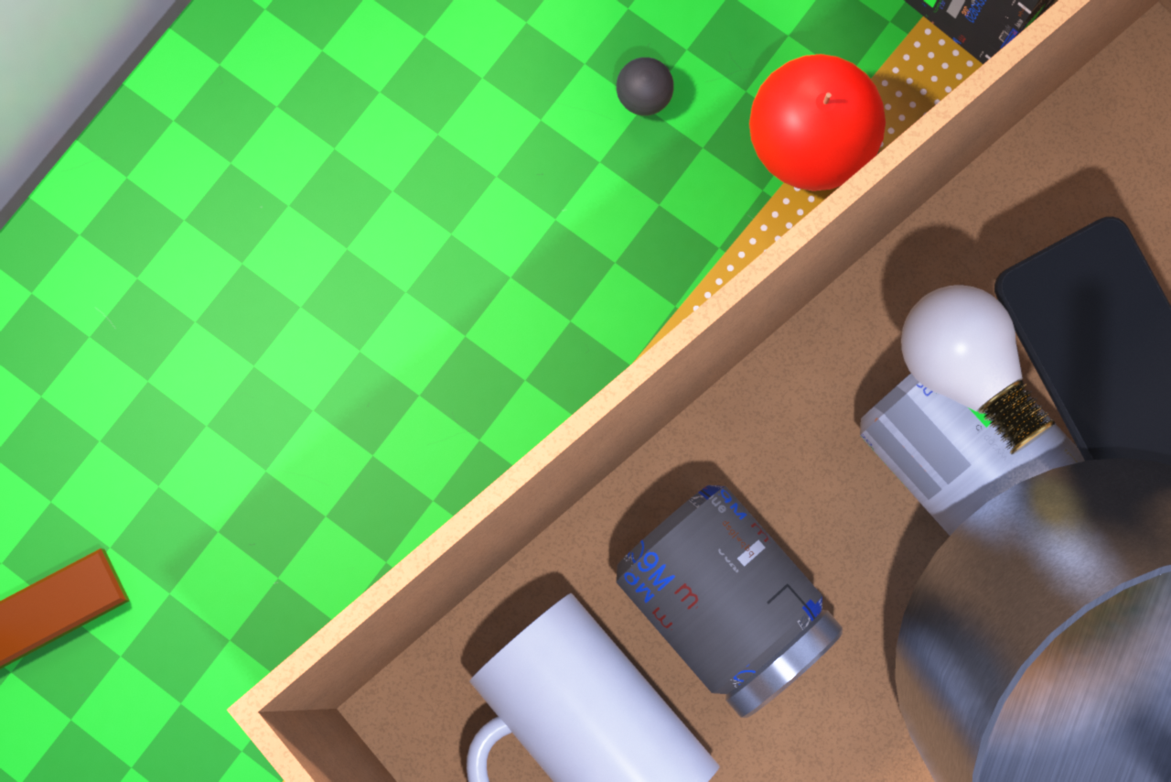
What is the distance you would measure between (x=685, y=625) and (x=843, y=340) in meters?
0.187

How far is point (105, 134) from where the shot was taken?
0.939m

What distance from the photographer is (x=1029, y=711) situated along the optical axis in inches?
33.03

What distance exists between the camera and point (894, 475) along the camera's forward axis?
2.966ft

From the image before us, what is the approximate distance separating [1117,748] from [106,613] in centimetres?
51.5

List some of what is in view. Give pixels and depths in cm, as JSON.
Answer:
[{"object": "bulb", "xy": [972, 360], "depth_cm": 78.9}, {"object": "ball", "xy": [645, 86], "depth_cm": 91.3}]

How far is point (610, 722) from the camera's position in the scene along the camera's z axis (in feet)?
2.681

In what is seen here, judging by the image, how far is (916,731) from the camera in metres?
0.803

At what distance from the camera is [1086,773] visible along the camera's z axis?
0.855 metres

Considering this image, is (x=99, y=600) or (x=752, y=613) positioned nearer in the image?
(x=752, y=613)

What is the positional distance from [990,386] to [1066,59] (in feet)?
0.577

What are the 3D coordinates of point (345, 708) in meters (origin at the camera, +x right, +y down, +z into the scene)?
(-0.123, 0.162, 0.883)

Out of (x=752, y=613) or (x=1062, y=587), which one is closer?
(x=1062, y=587)

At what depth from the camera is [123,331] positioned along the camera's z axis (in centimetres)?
92.0

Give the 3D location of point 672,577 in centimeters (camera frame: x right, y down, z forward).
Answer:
(4.2, 8.9, 82.6)

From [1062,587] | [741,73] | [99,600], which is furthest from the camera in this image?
[741,73]

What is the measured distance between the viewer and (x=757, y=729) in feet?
2.891

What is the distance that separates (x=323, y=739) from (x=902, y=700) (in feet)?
0.893
